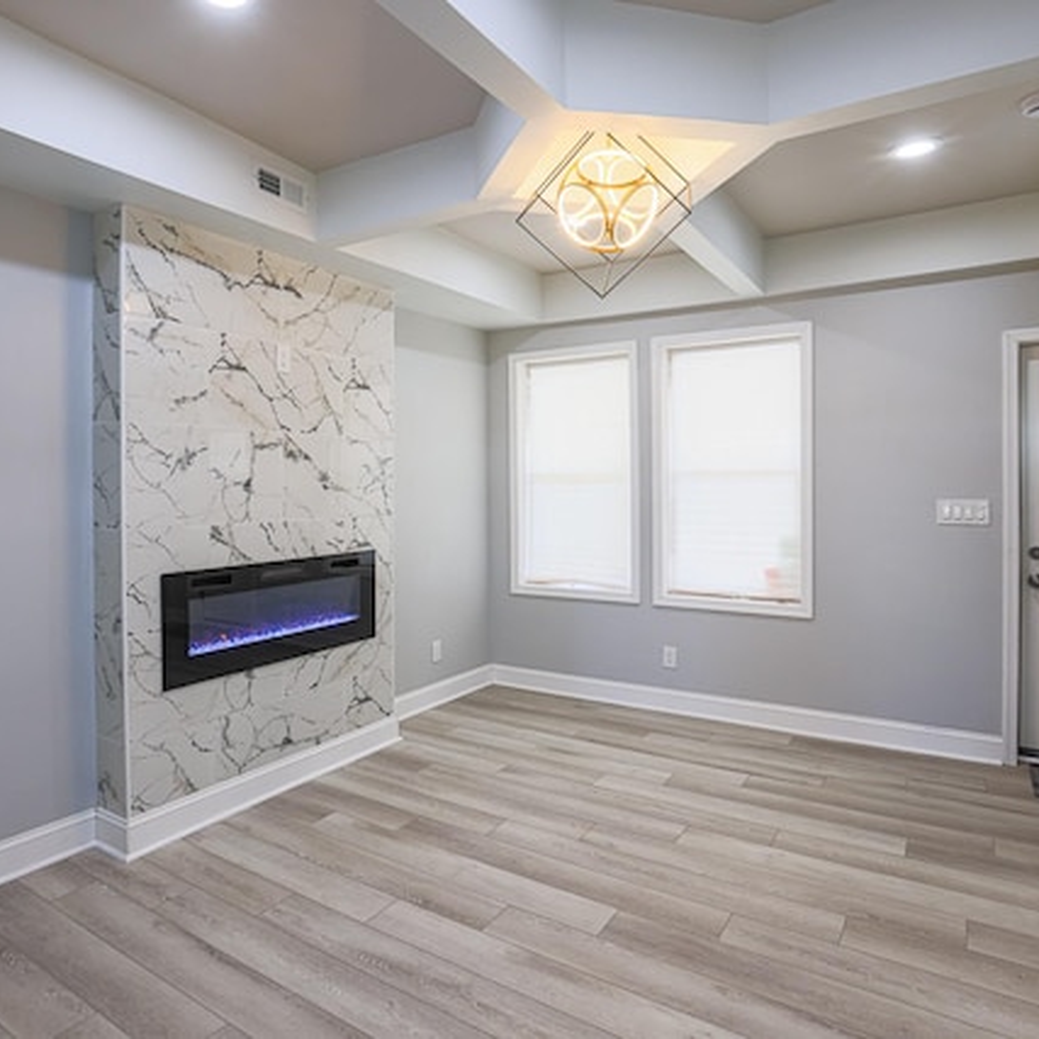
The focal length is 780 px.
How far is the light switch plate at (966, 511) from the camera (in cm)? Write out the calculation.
Edges: (936, 512), (991, 512)
Real size ≈ 28.2 cm
Size in pixels = 991 − 936 = 55 px
Depth = focal length × real size ÷ size in pixels = 780 × 28.2 ÷ 55 = 399.9 cm
